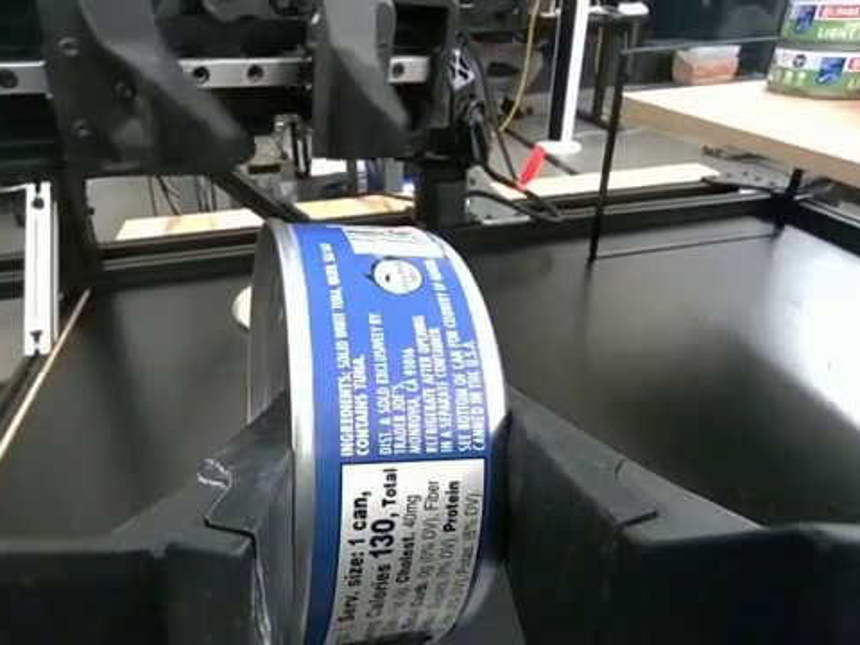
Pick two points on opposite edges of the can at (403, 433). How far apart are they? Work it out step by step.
Actual span ≈ 3.2 cm
Edge pixels: (292, 433), (500, 433)
Apparent span = 500 - 292 = 208 px
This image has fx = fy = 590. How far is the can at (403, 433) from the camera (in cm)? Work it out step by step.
Distance = focal length · actual span / apparent span = 590 · 3.2 / 208 = 9.1 cm
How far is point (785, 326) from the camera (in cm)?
43.1
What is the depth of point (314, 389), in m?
0.08
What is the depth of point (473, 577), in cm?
8.9
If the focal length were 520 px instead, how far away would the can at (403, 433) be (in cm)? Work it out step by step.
Distance = focal length · actual span / apparent span = 520 · 3.2 / 208 = 8.0 cm
